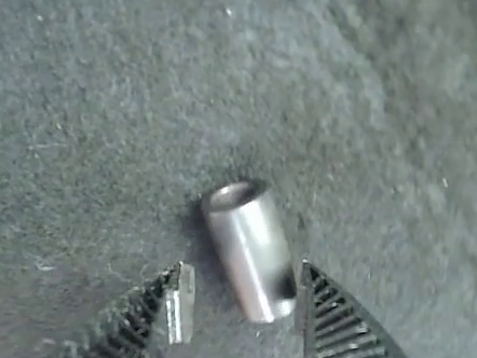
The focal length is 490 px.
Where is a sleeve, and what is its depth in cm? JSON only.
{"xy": [249, 250], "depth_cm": 11.9}
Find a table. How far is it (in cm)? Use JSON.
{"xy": [32, 79], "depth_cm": 12.0}
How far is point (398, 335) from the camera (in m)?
0.156
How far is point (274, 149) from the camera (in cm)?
12.9
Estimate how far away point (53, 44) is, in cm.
11.7
